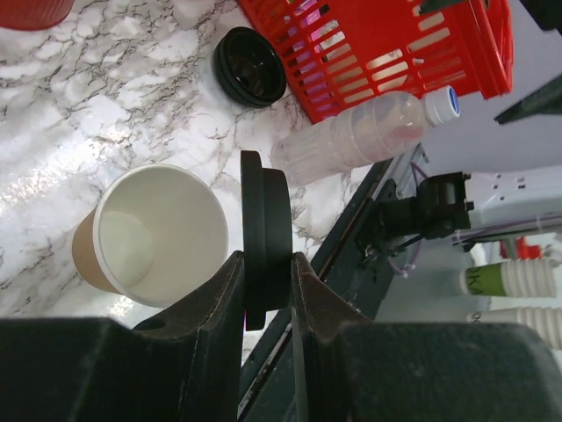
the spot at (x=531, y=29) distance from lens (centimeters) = 58
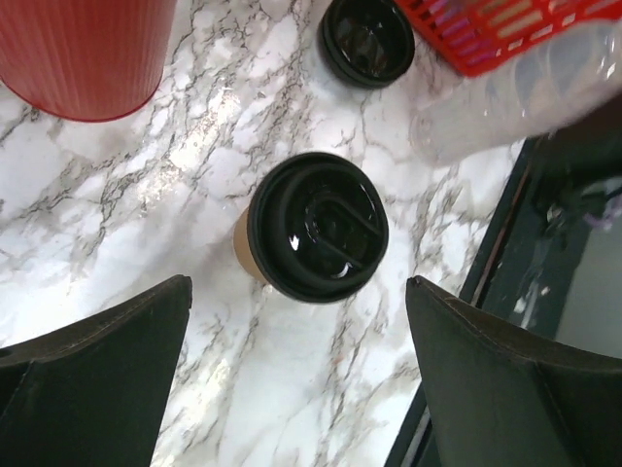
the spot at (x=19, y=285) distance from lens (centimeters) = 23
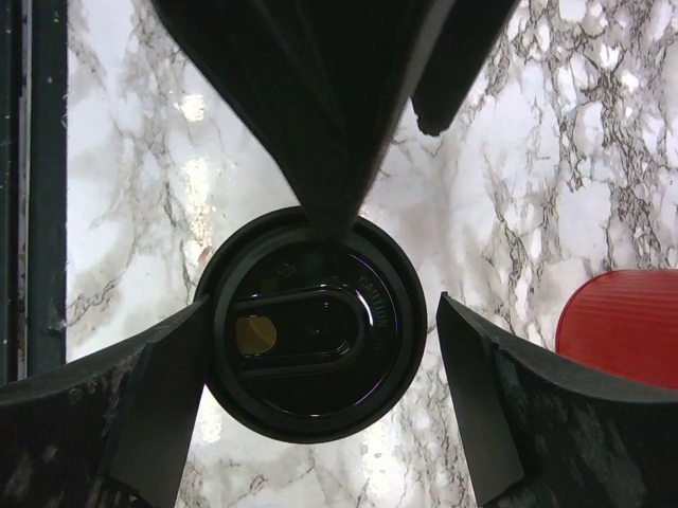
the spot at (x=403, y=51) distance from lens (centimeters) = 8
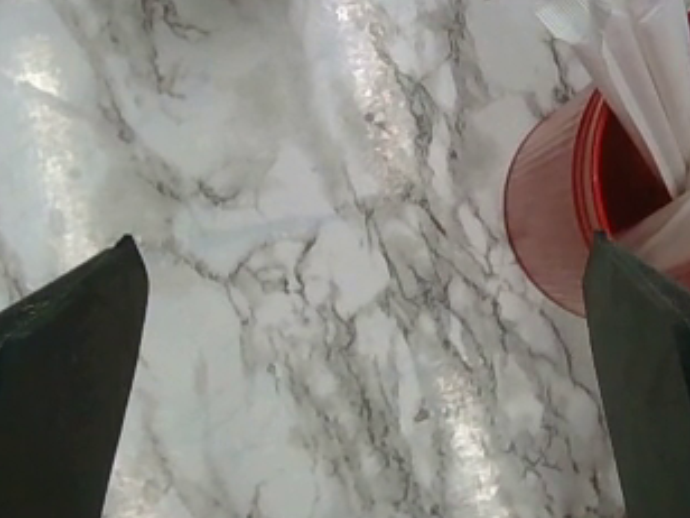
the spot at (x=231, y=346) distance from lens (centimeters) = 41
